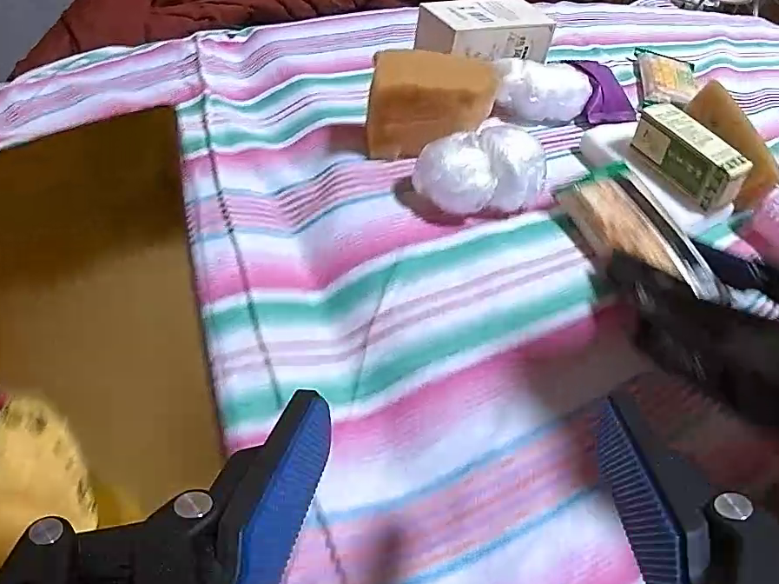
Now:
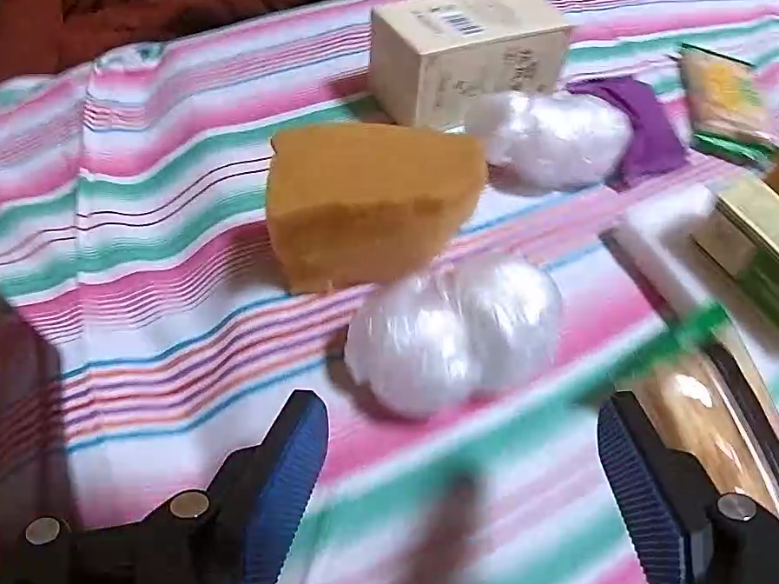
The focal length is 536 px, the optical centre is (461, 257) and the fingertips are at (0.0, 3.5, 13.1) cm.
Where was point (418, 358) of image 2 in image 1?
[459, 173]
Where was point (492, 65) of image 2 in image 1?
[500, 44]
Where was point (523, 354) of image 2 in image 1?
[522, 181]
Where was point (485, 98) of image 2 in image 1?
[495, 62]
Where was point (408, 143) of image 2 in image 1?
[455, 61]
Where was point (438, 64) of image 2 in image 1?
[464, 39]
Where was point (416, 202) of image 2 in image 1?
[459, 93]
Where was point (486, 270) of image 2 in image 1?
[501, 130]
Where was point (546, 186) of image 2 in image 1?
[534, 119]
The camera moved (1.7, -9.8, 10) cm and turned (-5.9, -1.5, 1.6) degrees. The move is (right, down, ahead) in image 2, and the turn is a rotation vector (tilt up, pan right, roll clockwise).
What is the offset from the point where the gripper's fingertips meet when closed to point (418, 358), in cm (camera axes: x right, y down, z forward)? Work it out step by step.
In image 1: (459, 173)
Lens distortion: small
Corrected for the turn = (459, 173) rotated by (5.9, 1.5, -1.6) degrees = (470, 115)
Shift in y = 115 - 358 = -243 px
Pixels from centre = 115 - 257 = -142 px
Depth = (focal length * move down - pixels from centre * move ahead) / shift = (536 * (-9.8) - (-142) * 10) / (-243) = (-5252.8 - (-1420)) / (-243) = -3832.8 / (-243) = 15.8 cm
Right of the camera = (x - centre x) * depth / focal length = (418 - 461) * 15.8 / 536 = -1.3 cm
Down from the camera = (y - centre y) * depth / focal length = (358 - 257) * 15.8 / 536 = 3.0 cm
Offset = (right, down, depth) - fingertips = (-1.3, 3.0, 15.8) - (0.0, 3.5, 13.1) = (-1.3, -0.5, 2.7) cm
Between the fingers? no
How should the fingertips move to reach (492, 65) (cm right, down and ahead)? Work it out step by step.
In image 1: (500, 44)
Lens distortion: too large to triangulate
Depth by eye ≈ 24.4 cm
Right of the camera ≈ 1.5 cm
Down from the camera ≈ -9.2 cm
Offset = (right, down, depth) - fingertips = (1.5, -9.2, 24.4) - (0.0, 3.5, 13.1) = (1.5, -12.7, 11.3) cm
Between the fingers? no
